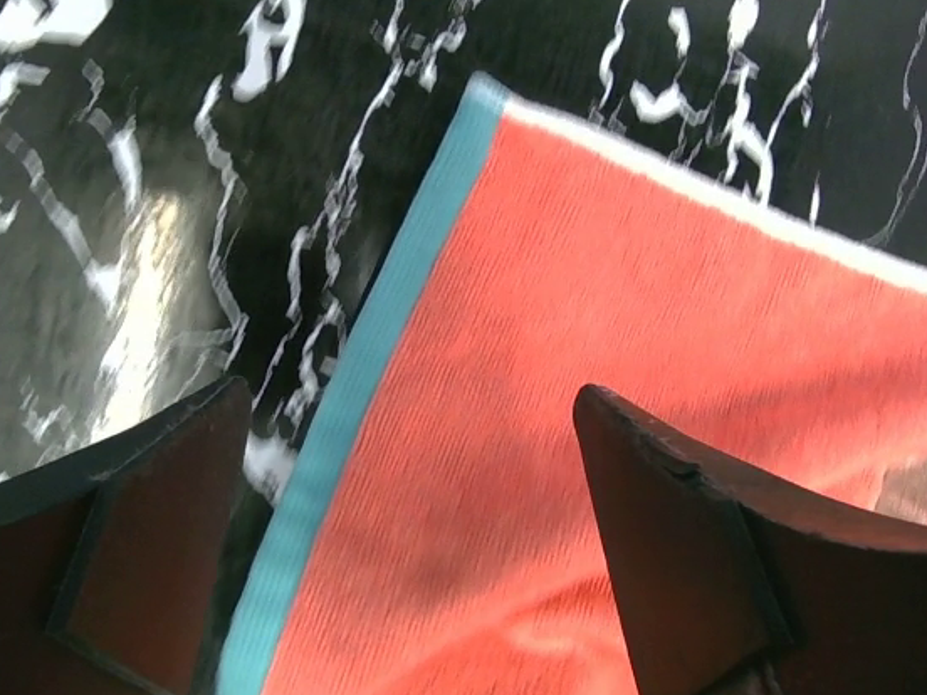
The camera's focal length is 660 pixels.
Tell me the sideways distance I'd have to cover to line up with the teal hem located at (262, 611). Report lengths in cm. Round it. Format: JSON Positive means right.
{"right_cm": -4}

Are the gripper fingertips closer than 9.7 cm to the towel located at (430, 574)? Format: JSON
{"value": true}

